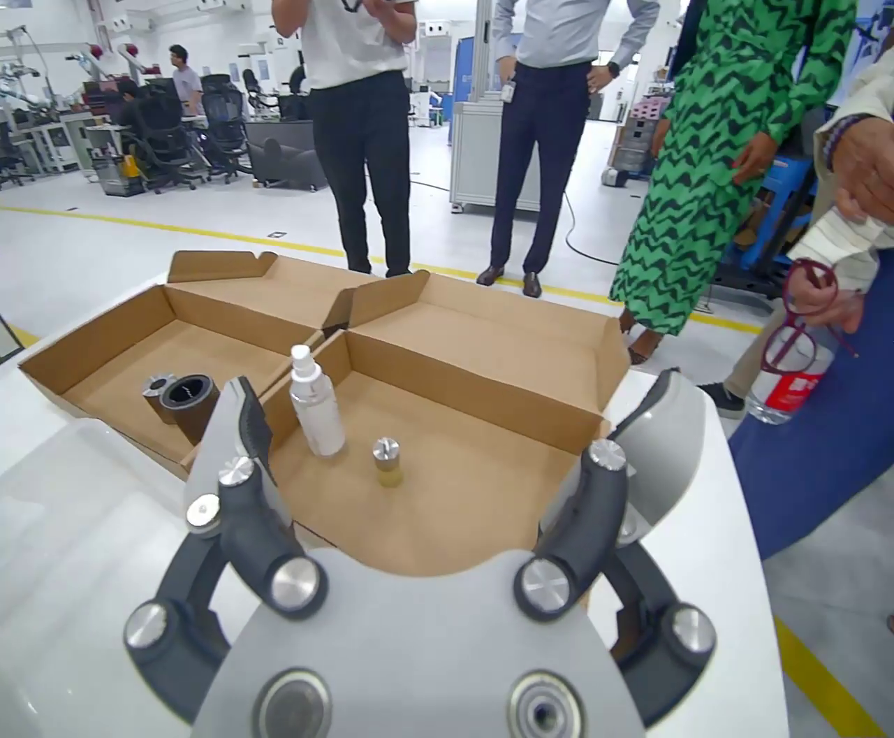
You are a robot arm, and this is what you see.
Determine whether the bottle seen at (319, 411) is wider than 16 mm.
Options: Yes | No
Yes
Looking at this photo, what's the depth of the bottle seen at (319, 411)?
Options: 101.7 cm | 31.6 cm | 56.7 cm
31.6 cm
